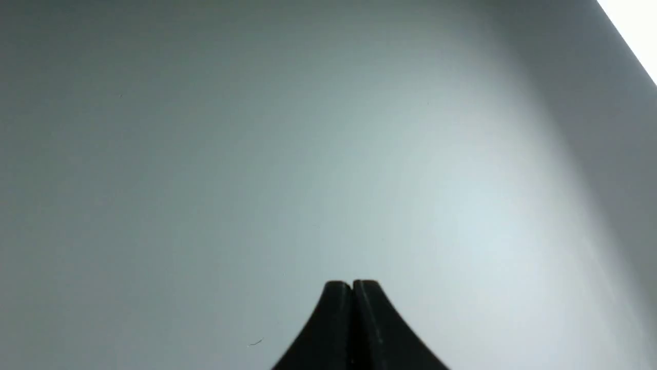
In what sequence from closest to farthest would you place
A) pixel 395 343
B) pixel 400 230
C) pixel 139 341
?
pixel 395 343 → pixel 139 341 → pixel 400 230

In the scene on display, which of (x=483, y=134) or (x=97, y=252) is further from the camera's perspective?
(x=483, y=134)

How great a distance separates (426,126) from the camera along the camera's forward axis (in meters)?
0.585

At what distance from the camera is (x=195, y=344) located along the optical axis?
0.438 m

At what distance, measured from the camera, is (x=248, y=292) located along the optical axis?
46.4 centimetres

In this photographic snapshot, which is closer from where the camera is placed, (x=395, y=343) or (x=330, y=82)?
(x=395, y=343)

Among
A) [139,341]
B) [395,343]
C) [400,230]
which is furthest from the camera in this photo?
[400,230]

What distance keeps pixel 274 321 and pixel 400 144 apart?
0.256 m

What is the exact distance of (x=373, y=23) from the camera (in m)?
0.648

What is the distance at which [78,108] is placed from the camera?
52.6cm

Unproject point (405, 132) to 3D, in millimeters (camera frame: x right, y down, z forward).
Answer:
(83, -76, 576)

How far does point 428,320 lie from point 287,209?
18.9cm

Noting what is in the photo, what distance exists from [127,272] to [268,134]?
213 mm

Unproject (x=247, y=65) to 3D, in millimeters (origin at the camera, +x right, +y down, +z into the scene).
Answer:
(-114, -161, 586)

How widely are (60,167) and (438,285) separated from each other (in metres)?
0.418

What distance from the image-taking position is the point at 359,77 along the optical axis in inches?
23.77

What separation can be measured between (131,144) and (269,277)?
0.215 metres

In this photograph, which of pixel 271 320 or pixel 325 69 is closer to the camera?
pixel 271 320

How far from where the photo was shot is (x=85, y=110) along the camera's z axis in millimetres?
526

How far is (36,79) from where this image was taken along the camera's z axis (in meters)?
0.533

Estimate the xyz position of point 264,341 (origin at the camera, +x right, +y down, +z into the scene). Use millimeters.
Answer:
(-71, 141, 446)

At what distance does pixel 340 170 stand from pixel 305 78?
13.7cm

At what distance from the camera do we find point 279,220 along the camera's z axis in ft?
1.646
